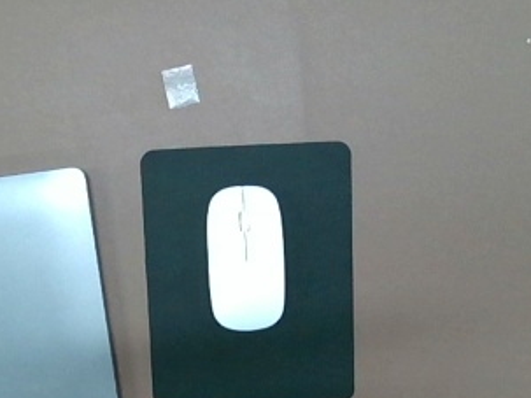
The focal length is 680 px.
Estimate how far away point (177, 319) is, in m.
0.543
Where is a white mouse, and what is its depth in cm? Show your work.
Pixel: (242, 220)
Opposite edges: (246, 186), (246, 330)
Apparent size = 330 - 186 = 144 px
True size ≈ 11.3 cm
Depth = focal length * true size / apparent size = 680 * 11.3 / 144 = 53.4 cm
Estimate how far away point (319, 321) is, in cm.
53.9
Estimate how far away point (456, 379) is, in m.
0.544
